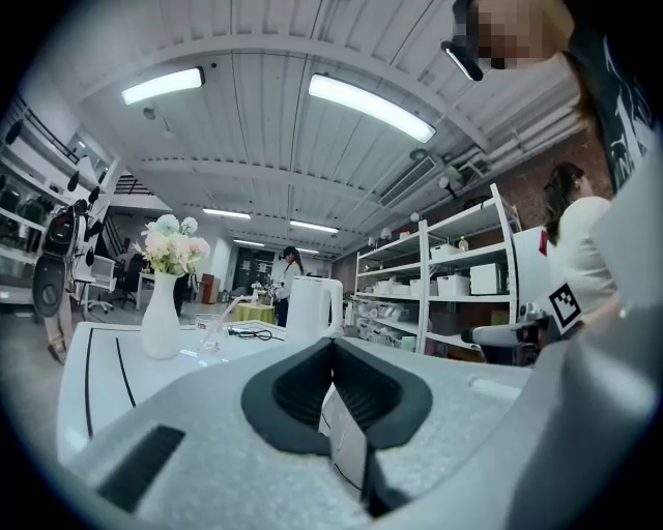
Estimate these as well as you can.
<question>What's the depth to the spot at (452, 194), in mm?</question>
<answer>approximately 1698mm</answer>
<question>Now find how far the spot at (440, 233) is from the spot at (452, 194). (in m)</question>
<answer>approximately 0.57m</answer>
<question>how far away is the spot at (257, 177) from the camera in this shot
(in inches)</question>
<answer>approximately 94in</answer>
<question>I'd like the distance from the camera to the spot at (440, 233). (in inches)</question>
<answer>approximately 76in</answer>
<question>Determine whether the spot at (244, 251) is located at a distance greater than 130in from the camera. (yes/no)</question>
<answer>yes</answer>
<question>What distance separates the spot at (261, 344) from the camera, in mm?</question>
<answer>approximately 485mm</answer>
